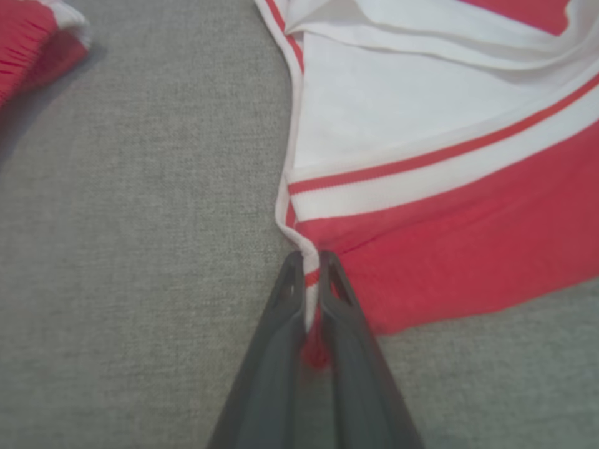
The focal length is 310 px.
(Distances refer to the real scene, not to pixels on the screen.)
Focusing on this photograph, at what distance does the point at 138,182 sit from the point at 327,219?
6.7 cm

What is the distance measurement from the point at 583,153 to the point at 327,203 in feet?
0.308

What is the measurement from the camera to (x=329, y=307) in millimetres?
77

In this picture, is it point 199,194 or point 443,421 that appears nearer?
point 443,421

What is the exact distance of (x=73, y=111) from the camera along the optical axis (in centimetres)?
12.3

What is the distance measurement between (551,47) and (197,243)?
0.520ft

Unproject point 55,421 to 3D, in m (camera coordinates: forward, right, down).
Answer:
(0.085, -0.066, 0.054)

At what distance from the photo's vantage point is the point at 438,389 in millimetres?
84

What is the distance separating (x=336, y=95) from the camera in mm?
115

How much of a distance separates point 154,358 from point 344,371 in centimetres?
5.6

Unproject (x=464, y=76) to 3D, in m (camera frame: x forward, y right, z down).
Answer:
(0.116, 0.065, -0.059)

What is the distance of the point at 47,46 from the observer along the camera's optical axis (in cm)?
11.7

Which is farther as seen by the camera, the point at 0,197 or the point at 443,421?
the point at 0,197

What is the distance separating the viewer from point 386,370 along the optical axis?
0.204 ft

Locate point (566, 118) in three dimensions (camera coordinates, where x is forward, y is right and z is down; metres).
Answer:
(0.106, 0.099, -0.039)

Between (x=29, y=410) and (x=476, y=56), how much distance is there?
191mm

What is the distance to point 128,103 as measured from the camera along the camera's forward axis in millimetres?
124

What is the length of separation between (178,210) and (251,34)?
9.0 cm

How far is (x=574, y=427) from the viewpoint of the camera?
3.13 inches

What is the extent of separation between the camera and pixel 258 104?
121mm
